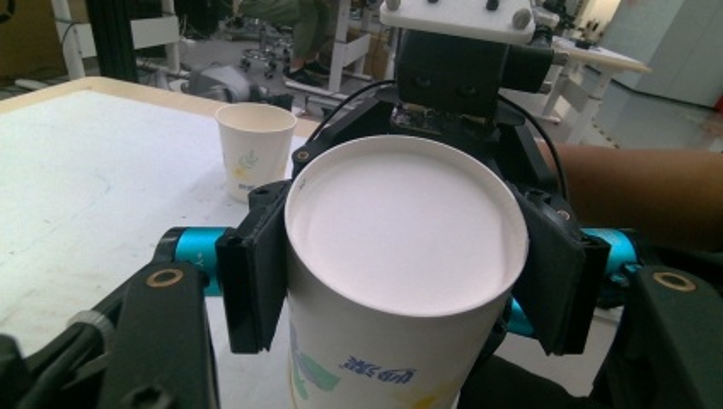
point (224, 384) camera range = 8.3 inches.
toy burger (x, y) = Not found.
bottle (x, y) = Bottle not found.
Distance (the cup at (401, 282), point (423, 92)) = 4.0 inches.
